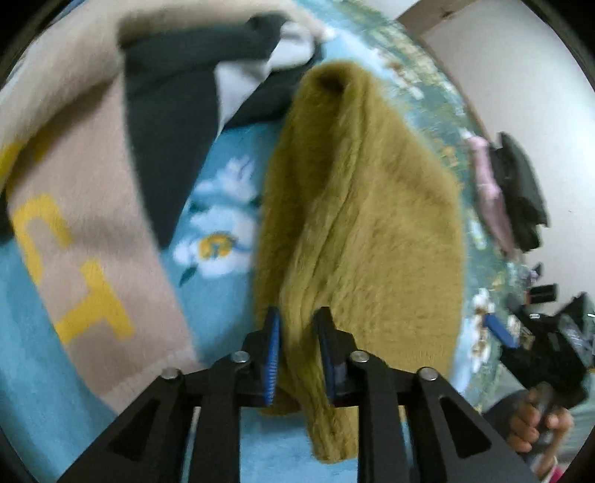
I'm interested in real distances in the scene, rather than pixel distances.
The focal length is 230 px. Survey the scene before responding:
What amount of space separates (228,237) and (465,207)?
418mm

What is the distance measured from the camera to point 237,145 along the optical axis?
16.4 cm

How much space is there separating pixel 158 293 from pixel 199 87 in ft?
0.427

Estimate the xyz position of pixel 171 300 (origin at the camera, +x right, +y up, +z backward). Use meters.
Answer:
(-0.075, -0.027, -0.121)

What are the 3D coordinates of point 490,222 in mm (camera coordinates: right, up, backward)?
(446, 74, -382)

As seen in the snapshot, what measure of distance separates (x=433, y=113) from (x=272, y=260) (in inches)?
20.37

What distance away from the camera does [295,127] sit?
5.54 inches

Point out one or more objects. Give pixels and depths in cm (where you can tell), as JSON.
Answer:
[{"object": "blue floral blanket", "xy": [219, 230], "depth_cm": 14.9}, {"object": "olive-yellow knitted sweater", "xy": [368, 223]}]

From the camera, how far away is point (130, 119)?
0.294ft

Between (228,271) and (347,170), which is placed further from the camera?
(228,271)

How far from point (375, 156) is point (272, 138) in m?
0.096

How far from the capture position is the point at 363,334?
14.4 centimetres

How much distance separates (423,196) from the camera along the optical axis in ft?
0.618

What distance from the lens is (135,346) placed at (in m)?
0.101

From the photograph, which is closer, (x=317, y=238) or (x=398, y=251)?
(x=317, y=238)

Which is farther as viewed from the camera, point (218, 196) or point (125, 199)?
point (218, 196)

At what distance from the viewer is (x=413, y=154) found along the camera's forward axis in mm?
171

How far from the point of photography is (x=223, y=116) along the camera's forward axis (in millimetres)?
133
